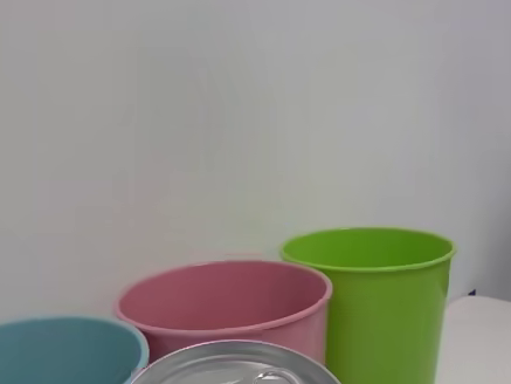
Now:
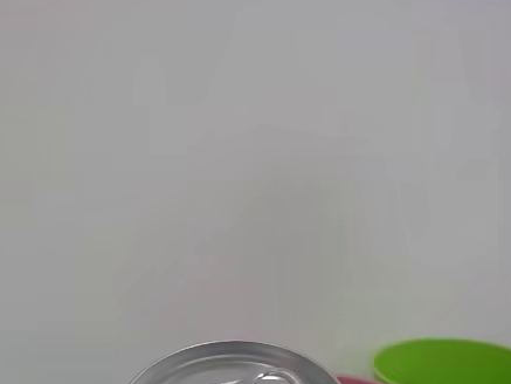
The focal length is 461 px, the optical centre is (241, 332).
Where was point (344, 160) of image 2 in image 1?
[237, 33]
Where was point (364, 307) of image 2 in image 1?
[271, 199]
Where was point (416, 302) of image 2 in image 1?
[324, 196]
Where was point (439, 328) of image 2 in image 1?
[347, 223]
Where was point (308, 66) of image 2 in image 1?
out of view
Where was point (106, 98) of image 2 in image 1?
out of view
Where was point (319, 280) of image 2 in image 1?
[221, 168]
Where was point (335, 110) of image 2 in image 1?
out of view
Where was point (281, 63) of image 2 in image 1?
out of view
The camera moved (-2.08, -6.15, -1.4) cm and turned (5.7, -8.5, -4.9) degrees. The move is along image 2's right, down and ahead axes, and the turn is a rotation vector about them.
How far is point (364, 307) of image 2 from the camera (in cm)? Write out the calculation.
In image 1: (271, 199)
Lens distortion: small
Corrected for the turn = (271, 199) rotated by (-5.7, 8.5, 4.9) degrees = (349, 251)
Shift in y = 251 - 307 = -56 px
Pixels from centre = 251 - 332 = -81 px
Depth = (focal length * move down - pixels from centre * move ahead) / shift = (461 * (-6.15) - (-81) * (-1.4)) / (-56) = (-2835.15 - 113.4) / (-56) = -2948.55 / (-56) = 52.7 cm
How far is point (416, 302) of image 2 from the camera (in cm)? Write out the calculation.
In image 1: (324, 196)
Lens distortion: small
Corrected for the turn = (324, 196) rotated by (-5.7, 8.5, 4.9) degrees = (404, 251)
Shift in y = 251 - 302 = -51 px
Pixels from centre = 251 - 332 = -81 px
Depth = (focal length * move down - pixels from centre * move ahead) / shift = (461 * (-6.15) - (-81) * (-1.4)) / (-51) = (-2835.15 - 113.4) / (-51) = -2948.55 / (-51) = 57.8 cm
